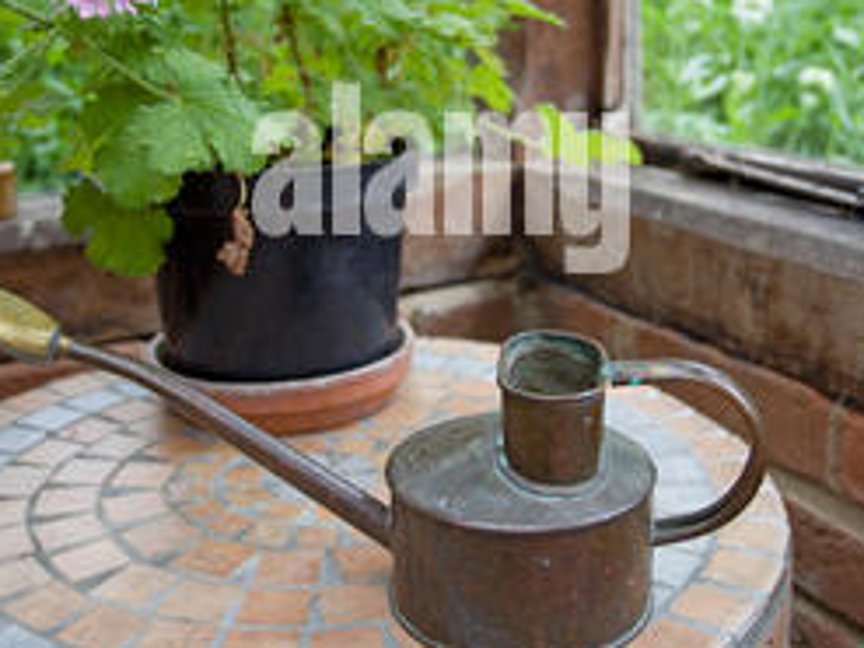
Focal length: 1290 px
<question>How much is the width of the black plant pot at pixel <285, 278>? Use centimetres.</question>
<answer>~16 cm.</answer>
<question>So how long's the terracotta saucer at pixel <309, 394>? Use centimetres.</question>
<answer>~17 cm.</answer>
<question>Straight-line distance, the terracotta saucer at pixel <309, 394> to the black plant pot at pixel <285, 278>? Use centimetres.</question>
<answer>~8 cm.</answer>
